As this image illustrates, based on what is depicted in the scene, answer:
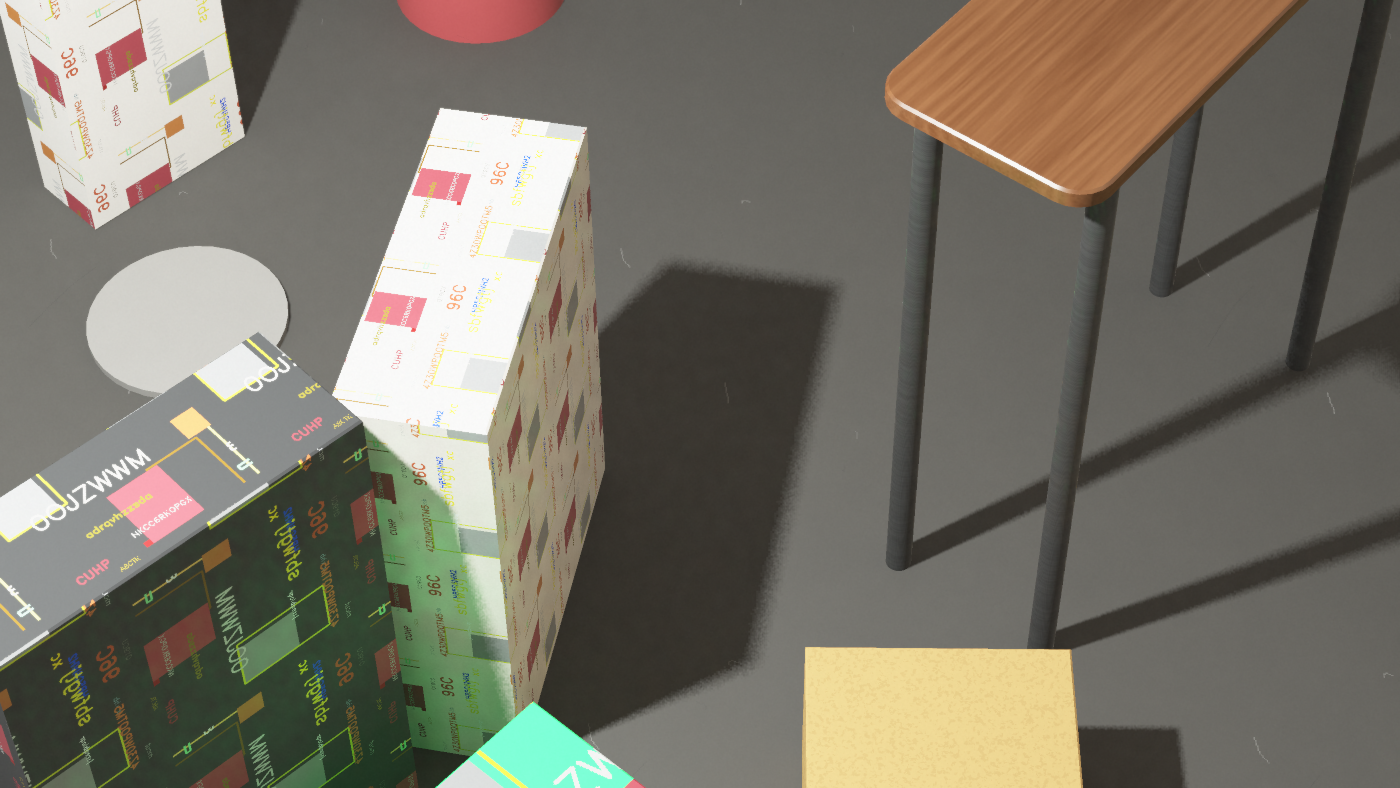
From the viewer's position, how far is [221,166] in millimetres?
1355

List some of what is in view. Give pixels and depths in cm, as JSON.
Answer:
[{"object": "coaster", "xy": [181, 315], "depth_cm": 128.6}]

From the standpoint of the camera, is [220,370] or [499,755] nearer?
[220,370]

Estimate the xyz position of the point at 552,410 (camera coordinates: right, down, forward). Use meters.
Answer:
(-0.057, 0.006, 1.088)

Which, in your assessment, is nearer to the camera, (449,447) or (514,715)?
(449,447)

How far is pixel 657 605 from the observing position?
3.871 ft

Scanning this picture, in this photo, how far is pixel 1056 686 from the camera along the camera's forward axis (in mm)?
1060

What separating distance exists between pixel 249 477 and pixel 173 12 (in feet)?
1.354

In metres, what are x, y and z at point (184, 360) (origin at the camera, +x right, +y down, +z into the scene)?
(-0.232, -0.015, 1.268)

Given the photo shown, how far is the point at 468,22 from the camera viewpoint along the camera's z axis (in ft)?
4.599

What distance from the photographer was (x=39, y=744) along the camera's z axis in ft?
3.035

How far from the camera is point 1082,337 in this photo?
39.88 inches

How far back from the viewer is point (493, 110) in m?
1.380

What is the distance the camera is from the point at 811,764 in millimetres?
1038

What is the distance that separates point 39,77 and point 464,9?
0.736 feet

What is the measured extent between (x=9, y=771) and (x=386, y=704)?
167 millimetres

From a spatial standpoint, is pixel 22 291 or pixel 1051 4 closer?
pixel 1051 4

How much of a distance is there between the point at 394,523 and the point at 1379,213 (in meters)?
0.543
